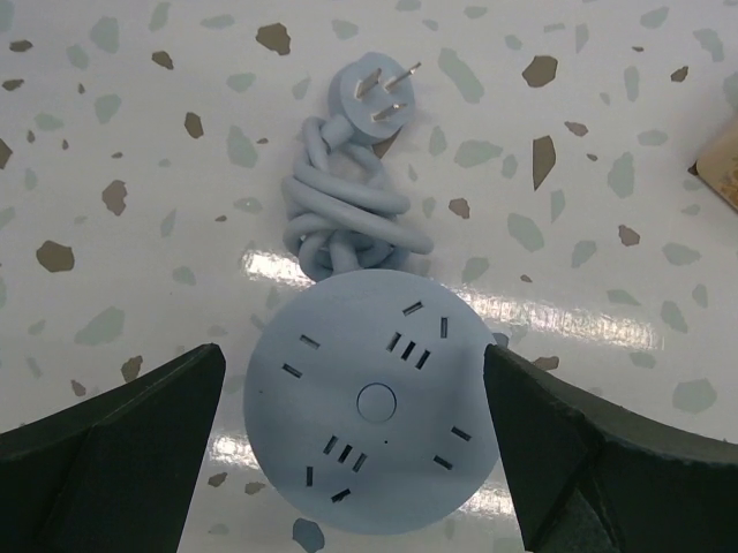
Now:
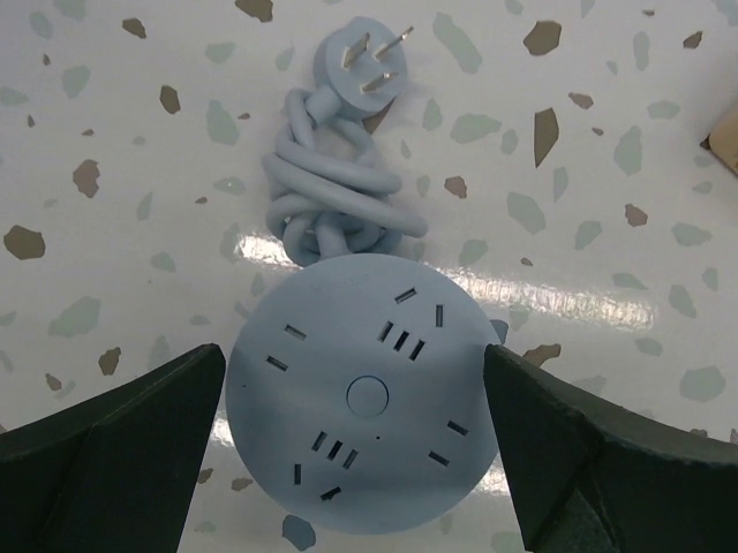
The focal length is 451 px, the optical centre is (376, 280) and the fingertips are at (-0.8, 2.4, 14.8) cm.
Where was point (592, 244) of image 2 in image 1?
[587, 263]
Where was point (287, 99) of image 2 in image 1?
[304, 126]
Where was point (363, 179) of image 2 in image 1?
[374, 200]
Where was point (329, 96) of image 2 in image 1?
[342, 124]
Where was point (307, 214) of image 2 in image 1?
[321, 233]
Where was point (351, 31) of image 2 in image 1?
[363, 65]
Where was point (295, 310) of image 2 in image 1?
[309, 321]
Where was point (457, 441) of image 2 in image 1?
[460, 446]
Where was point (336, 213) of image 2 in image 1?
[348, 232]
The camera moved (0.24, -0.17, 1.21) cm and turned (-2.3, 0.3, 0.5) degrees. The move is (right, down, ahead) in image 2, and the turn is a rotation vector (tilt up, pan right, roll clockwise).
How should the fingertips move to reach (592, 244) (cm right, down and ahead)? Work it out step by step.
Same point in image 1: (587, 263)
Lens distortion: small
Without the rotation = (587, 263) rotated by (2.3, -0.3, -0.5) degrees = (584, 243)
Parallax in x = 584 - 592 = -8 px, too small to triangulate
Estimated depth ~ 19.2 cm
Right of the camera = (x - centre x) * depth / focal length = (592 - 376) * 19.2 / 451 = 9.2 cm
Down from the camera = (y - centre y) * depth / focal length = (244 - 280) * 19.2 / 451 = -1.5 cm
Offset = (right, down, depth) - fingertips = (9.2, -1.5, 19.2) - (-0.8, 2.4, 14.8) = (10.0, -3.9, 4.4) cm
Between the fingers? no
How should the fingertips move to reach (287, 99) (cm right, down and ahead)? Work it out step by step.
Same point in image 1: (304, 126)
Lens distortion: small
Without the rotation = (304, 126) rotated by (2.3, -0.3, -0.5) degrees = (299, 106)
Parallax in x = 299 - 287 = 12 px
Pixels from centre = 299 - 376 = -77 px
Depth = (focal length * move right - pixels from centre * move ahead) / parallax = (451 * 0.24 - (-77) * 1.21) / 12 = (108.24 - (-93.17)) / 12 = 201.41 / 12 = 16.8 cm
Right of the camera = (x - centre x) * depth / focal length = (287 - 376) * 16.8 / 451 = -3.3 cm
Down from the camera = (y - centre y) * depth / focal length = (99 - 280) * 16.8 / 451 = -6.7 cm
Offset = (right, down, depth) - fingertips = (-3.3, -6.7, 16.8) - (-0.8, 2.4, 14.8) = (-2.5, -9.1, 2.0) cm
Between the fingers? no
